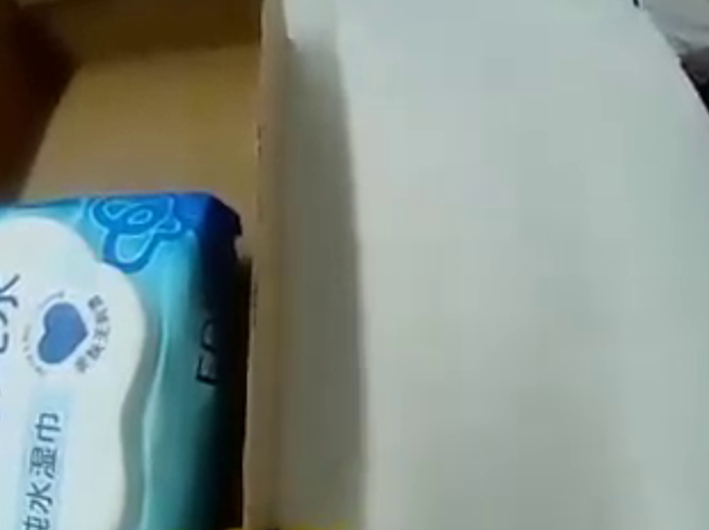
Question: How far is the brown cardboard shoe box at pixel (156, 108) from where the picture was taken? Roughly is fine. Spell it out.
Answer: nine inches

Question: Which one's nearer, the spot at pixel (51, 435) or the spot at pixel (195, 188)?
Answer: the spot at pixel (51, 435)

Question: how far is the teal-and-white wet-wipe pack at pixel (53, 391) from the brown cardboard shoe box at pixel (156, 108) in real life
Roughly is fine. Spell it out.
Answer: seven inches

